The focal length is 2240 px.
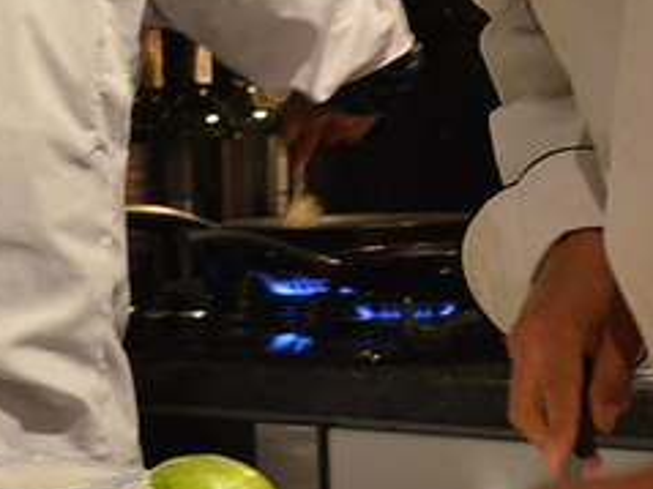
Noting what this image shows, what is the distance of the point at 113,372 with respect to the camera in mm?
2269

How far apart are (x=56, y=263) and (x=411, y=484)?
588 mm

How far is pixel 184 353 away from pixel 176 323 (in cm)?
12

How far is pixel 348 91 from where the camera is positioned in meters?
2.70

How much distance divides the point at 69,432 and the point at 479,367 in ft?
1.97

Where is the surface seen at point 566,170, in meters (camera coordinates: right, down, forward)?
(0.17, -0.05, 1.59)

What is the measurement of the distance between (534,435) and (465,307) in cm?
138

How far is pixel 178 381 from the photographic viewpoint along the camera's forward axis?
2845mm

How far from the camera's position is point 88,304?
224 cm

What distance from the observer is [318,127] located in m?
2.72

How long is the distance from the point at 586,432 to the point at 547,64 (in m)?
0.32

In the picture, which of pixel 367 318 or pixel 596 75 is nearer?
pixel 596 75

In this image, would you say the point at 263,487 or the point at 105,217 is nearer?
the point at 263,487

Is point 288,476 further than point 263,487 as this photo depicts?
Yes

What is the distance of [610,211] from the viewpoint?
4.77 feet

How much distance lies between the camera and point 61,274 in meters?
2.23

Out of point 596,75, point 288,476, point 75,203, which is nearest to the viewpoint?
point 596,75

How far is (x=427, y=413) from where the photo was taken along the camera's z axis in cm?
259

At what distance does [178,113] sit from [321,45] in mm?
750

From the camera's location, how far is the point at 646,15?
1.42 metres

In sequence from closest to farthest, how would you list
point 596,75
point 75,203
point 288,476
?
point 596,75
point 75,203
point 288,476

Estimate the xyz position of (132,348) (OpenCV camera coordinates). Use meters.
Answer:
(-0.26, 0.14, 3.01)

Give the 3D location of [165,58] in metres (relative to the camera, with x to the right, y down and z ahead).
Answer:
(-0.24, -0.27, 3.32)
